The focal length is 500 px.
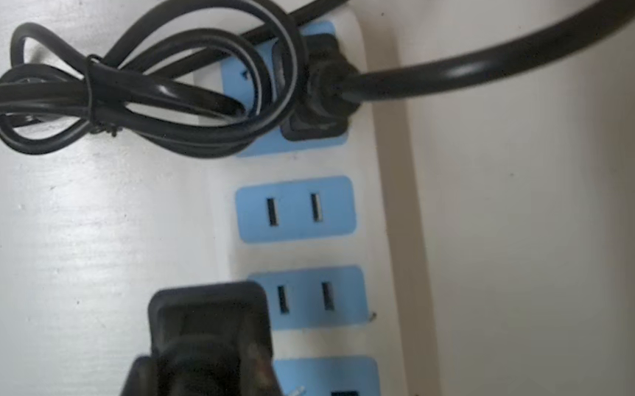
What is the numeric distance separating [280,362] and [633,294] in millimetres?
113

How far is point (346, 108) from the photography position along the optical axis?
5.11 inches

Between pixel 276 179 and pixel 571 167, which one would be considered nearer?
pixel 276 179

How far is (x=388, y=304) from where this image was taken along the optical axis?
6.09 inches

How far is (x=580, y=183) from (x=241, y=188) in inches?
4.26

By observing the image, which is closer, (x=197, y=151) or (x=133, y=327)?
(x=197, y=151)

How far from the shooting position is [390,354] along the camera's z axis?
0.157 metres

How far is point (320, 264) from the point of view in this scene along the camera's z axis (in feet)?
0.495

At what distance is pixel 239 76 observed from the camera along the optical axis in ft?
0.453

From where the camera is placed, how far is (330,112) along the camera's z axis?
5.10 inches

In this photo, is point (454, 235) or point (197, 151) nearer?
point (197, 151)

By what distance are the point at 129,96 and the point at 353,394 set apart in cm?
10.2

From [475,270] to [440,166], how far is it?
0.109 ft

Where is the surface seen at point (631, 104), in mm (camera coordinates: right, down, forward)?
(93, -29, 181)

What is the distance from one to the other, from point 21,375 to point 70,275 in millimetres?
42

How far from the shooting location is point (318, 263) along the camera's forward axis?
0.151 m

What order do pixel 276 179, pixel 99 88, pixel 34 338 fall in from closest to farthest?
pixel 99 88 → pixel 276 179 → pixel 34 338

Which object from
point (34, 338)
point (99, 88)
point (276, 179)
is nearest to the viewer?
point (99, 88)

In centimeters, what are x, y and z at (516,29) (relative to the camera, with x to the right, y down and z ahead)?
(6.0, -5.1, 17.2)

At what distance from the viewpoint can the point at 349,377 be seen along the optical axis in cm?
15.7

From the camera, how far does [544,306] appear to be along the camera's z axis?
190mm

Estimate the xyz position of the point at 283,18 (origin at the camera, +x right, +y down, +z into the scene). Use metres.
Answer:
(-0.008, -0.042, 0.120)
